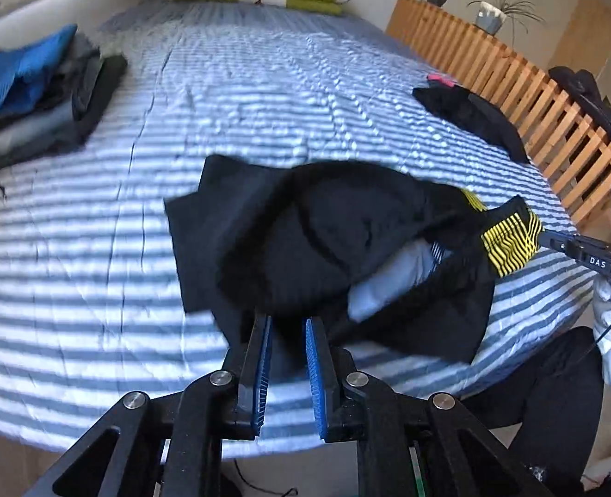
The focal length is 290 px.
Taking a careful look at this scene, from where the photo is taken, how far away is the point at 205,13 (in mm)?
760

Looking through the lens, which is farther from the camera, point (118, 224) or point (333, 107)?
point (333, 107)

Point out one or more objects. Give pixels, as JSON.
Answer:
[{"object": "wooden slatted rail", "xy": [519, 85]}]

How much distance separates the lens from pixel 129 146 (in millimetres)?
276

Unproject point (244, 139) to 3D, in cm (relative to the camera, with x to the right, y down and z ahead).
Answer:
(-7.3, -13.3, 32.5)

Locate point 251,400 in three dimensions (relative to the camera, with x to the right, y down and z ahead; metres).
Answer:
(-0.014, 0.041, 0.069)

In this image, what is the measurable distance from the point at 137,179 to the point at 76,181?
0.261ft

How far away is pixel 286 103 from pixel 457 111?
1.379ft

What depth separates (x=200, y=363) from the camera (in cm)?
18.1

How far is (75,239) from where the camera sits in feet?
0.656

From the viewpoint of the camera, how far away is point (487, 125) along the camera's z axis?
53.8 cm

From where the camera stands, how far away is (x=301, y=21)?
2.894 ft

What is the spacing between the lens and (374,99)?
1.593 feet

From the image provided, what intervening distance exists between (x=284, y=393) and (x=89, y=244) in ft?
0.690

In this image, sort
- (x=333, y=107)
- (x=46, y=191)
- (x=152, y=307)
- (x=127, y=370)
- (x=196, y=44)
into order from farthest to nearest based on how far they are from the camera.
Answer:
(x=196, y=44) > (x=333, y=107) > (x=46, y=191) > (x=152, y=307) > (x=127, y=370)

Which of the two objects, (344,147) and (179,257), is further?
(344,147)

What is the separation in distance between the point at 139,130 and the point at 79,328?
0.254 meters

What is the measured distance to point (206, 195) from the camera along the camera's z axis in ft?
0.796
